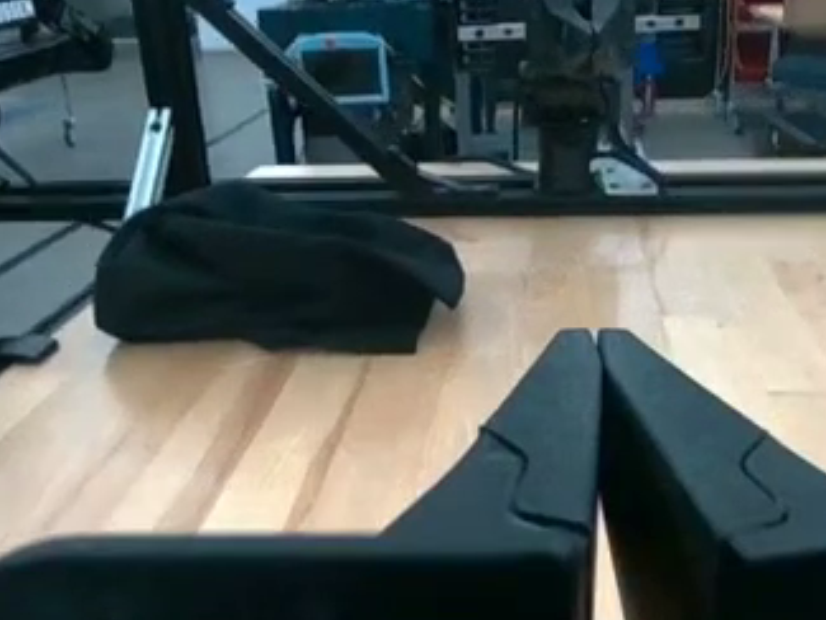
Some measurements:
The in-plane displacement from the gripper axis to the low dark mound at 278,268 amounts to 0.163 meters left and 0.153 meters down.
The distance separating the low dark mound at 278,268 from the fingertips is 0.441 meters.
